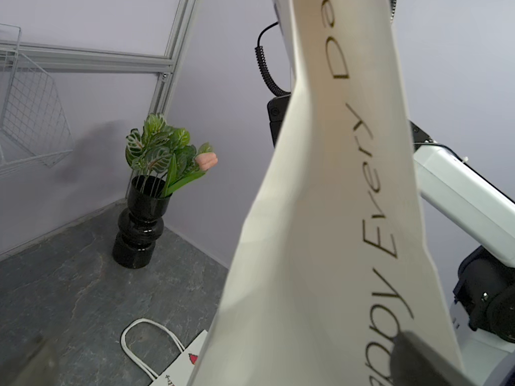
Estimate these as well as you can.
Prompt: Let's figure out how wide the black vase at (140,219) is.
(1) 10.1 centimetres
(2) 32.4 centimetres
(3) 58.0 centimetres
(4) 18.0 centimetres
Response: (1)

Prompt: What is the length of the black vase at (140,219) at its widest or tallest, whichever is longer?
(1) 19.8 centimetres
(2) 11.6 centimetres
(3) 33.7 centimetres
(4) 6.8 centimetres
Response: (1)

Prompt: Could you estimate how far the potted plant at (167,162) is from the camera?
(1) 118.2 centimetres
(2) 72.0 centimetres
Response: (2)

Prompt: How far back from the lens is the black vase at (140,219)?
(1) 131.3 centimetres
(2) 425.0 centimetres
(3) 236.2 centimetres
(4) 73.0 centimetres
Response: (4)

